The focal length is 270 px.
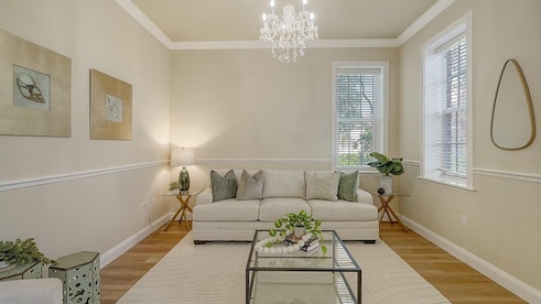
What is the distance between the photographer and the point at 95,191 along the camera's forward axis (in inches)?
103

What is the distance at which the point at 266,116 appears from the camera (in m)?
4.48

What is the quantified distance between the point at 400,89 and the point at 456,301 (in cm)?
318

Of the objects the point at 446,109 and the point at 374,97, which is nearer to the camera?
the point at 446,109

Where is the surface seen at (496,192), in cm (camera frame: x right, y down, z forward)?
(204, 36, 253)

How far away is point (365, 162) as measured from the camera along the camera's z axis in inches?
184

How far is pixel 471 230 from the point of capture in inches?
112

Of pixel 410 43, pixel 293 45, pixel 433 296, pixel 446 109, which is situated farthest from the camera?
pixel 410 43

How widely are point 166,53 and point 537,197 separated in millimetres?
4699

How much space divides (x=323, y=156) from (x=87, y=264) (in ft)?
11.5

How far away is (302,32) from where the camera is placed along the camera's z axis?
2.60 meters

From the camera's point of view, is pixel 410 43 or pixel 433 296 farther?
pixel 410 43

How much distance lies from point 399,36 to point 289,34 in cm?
260

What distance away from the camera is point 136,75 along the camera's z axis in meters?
3.39

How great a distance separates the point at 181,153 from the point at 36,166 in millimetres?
2127

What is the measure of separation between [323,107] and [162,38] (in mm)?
2737

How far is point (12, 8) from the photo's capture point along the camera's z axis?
5.77 feet

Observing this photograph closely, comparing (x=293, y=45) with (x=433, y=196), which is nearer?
(x=293, y=45)

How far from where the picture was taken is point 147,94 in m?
3.68

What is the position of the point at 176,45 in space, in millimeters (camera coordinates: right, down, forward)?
(-1543, -1751, 4382)

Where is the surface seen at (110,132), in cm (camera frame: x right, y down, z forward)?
(-170, -21, 284)

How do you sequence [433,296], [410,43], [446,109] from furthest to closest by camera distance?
[410,43], [446,109], [433,296]

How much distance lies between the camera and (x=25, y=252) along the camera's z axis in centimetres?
157
